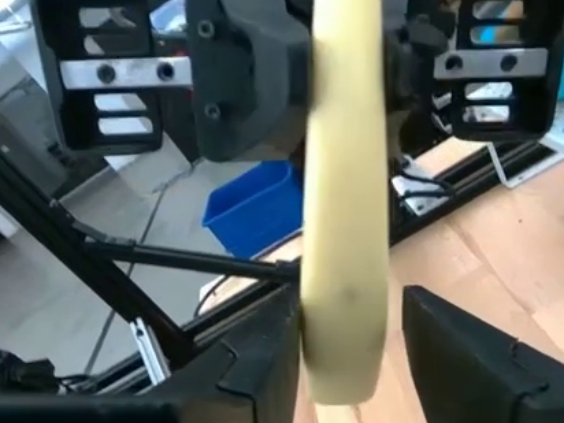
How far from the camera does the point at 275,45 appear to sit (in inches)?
4.03

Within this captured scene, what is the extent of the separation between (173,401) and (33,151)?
5.548 meters

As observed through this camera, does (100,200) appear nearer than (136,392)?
No

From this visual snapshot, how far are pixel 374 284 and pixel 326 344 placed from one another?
0.059 ft

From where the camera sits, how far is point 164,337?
0.629 meters

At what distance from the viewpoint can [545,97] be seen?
0.165 meters

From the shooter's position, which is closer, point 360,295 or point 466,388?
point 466,388

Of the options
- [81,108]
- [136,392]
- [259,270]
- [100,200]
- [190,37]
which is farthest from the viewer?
[100,200]

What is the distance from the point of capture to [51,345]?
3263mm

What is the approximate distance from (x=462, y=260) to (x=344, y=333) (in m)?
0.449

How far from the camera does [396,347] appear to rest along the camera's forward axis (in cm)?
46.1

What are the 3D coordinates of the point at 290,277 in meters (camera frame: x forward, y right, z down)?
(0.614, 0.013, 0.092)

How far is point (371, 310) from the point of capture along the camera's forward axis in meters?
0.100

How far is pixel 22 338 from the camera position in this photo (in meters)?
3.671

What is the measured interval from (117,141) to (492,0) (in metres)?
0.149

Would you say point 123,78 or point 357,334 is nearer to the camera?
point 357,334

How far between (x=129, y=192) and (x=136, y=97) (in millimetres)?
5034

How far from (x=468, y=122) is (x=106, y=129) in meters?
0.141

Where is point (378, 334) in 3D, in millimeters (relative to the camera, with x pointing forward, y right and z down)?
(102, 23, 29)

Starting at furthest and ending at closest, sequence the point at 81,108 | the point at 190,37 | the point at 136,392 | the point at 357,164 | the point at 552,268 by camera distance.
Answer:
the point at 136,392
the point at 552,268
the point at 81,108
the point at 190,37
the point at 357,164

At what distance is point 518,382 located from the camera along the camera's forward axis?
0.058 meters

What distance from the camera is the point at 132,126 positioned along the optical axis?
175mm

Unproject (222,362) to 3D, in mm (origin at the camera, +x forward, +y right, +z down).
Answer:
(67, -9, 23)
